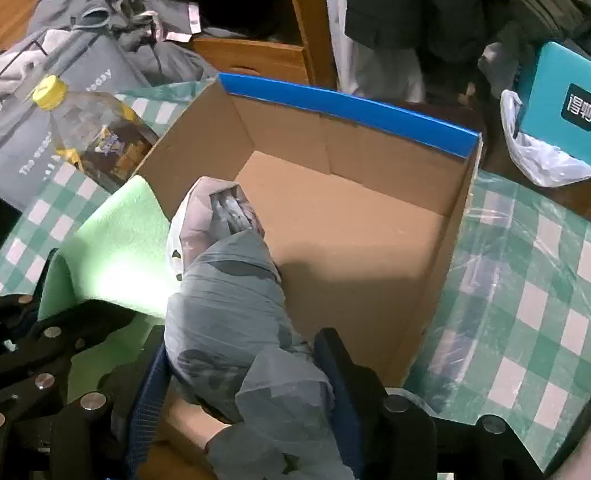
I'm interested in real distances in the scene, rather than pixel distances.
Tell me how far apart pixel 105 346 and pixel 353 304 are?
0.652 ft

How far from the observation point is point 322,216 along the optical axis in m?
0.327

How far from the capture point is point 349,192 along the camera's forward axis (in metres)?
0.331

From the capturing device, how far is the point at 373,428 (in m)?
0.072

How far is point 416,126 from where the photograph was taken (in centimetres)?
22.5

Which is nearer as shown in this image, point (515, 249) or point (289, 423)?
point (289, 423)

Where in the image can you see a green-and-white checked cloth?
(555,280)

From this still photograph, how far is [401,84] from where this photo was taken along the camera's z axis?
706 millimetres

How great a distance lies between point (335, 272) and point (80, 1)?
81.0 cm

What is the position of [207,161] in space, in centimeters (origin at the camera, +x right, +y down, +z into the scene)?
(-8.2, -7.5, 31.6)

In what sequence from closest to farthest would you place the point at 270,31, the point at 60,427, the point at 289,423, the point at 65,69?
1. the point at 60,427
2. the point at 289,423
3. the point at 65,69
4. the point at 270,31

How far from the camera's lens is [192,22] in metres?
0.770

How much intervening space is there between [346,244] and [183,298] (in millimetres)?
226

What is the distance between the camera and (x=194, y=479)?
213 mm

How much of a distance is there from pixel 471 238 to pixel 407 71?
0.559 metres

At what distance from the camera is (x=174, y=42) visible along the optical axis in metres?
0.814

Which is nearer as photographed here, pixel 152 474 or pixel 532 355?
pixel 152 474

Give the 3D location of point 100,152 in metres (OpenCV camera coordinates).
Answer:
(-0.168, -0.079, 0.263)
